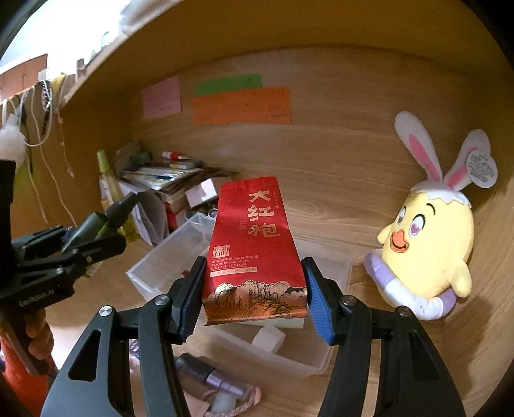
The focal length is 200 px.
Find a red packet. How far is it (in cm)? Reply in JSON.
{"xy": [254, 274], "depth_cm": 10.2}
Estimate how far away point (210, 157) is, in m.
0.409
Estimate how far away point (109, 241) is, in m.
0.132
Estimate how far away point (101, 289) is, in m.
0.279
